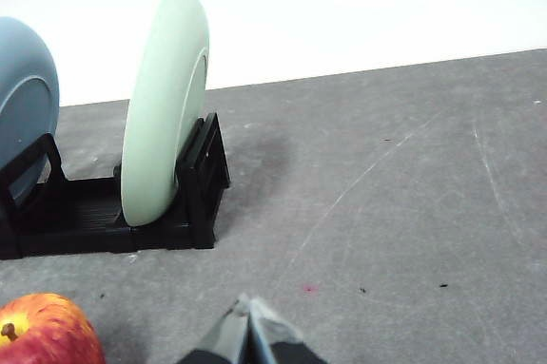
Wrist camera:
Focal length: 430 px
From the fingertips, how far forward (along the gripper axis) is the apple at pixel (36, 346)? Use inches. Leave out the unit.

2.4

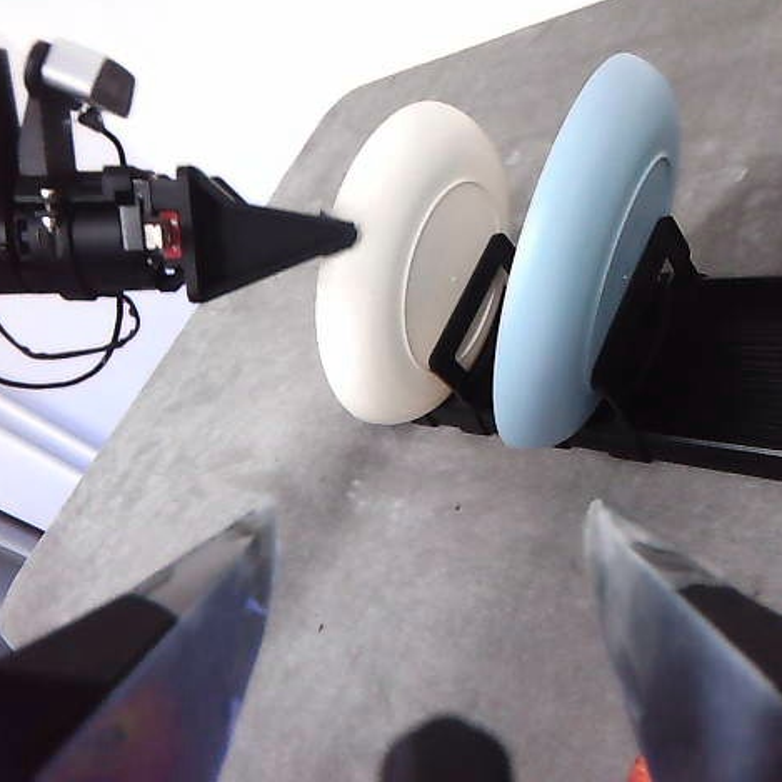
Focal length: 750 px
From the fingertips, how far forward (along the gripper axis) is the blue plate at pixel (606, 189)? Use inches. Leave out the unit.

7.5

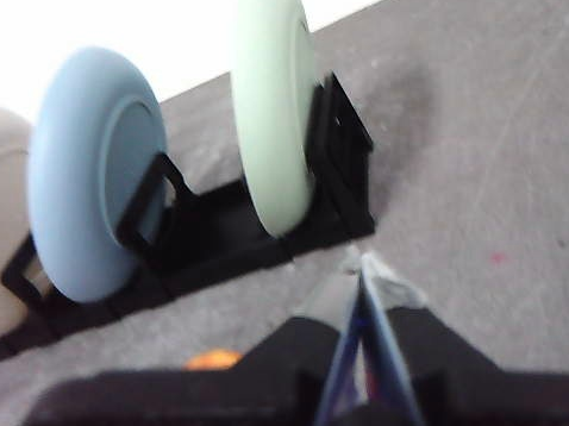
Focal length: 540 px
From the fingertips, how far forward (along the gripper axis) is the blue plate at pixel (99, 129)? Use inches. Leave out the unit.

9.4

